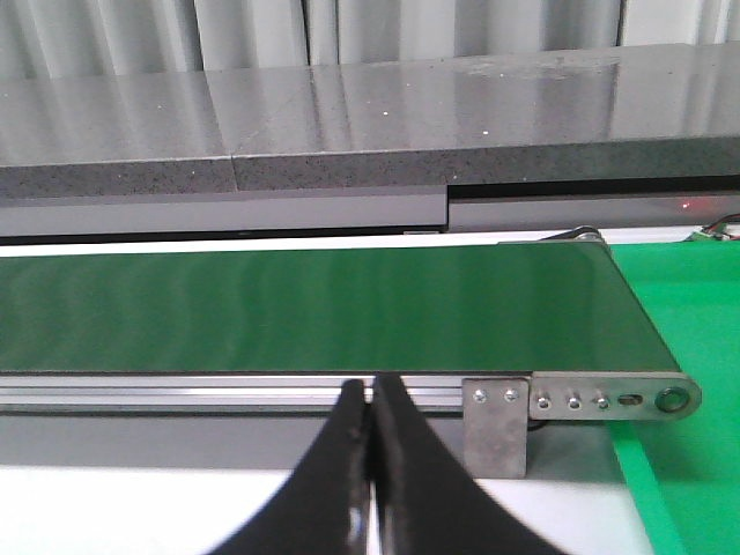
Operator: Could you tell me how far apart pixel (369, 320) and pixel (540, 57) really are? (in m)
Robot: Around 0.854 meters.
Operator: Nearer to camera: pixel (616, 346), or pixel (324, 241)?
Robot: Pixel (616, 346).
Operator: quick q: pixel (367, 340) under 0.6 meters from the cam? (yes/no)
Robot: Yes.
Operator: How much distance separates the camera from pixel (213, 231)? (in m)
Robot: Around 0.641 meters.
Operator: Pick the farther one: pixel (540, 57) or pixel (214, 375).
Robot: Pixel (540, 57).
Operator: Judging from the image, how far is pixel (214, 375) from pixel (324, 241)? (in m)
Robot: Around 0.319 meters.
Operator: Checking: how far is pixel (369, 320) from my camera right now? (in m)
Robot: Around 0.345 meters.
